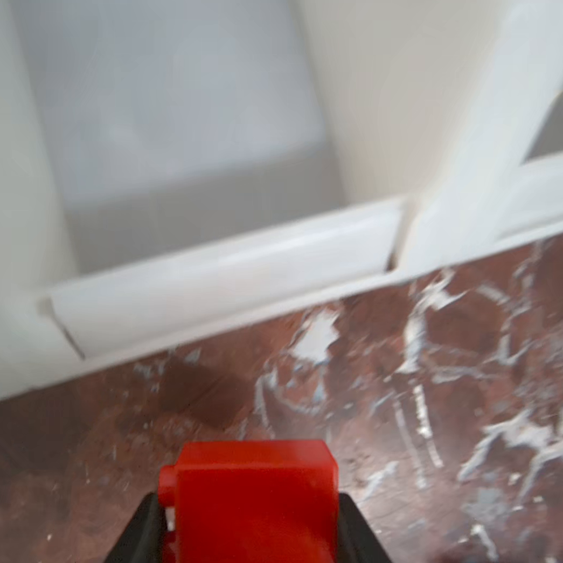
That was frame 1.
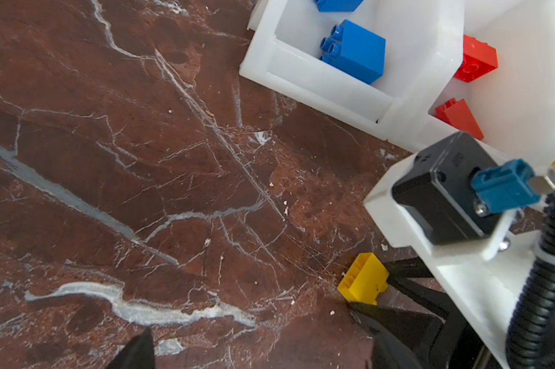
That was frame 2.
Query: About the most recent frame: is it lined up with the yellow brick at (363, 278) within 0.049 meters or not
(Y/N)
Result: N
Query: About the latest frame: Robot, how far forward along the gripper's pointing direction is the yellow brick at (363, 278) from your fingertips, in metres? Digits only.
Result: 0.113
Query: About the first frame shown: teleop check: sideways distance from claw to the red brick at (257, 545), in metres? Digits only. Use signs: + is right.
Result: 0.002
